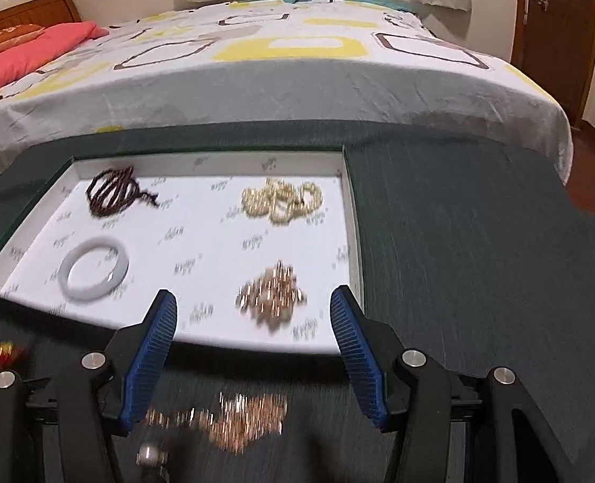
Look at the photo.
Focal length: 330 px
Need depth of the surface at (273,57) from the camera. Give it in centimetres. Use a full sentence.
From the lens, the surface at (273,57) is about 43.1 cm away.

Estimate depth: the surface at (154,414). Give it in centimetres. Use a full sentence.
From the lens, the surface at (154,414) is about 16.6 cm away.

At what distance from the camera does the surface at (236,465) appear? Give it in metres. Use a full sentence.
The z-distance from the camera to the surface at (236,465) is 0.149 m.

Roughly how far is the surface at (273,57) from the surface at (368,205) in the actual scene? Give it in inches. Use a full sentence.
The vector from the surface at (273,57) to the surface at (368,205) has a length of 11.3 in.

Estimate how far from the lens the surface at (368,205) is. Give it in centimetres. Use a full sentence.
From where the picture was taken, the surface at (368,205) is about 30.7 cm away.

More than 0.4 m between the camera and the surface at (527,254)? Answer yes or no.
no

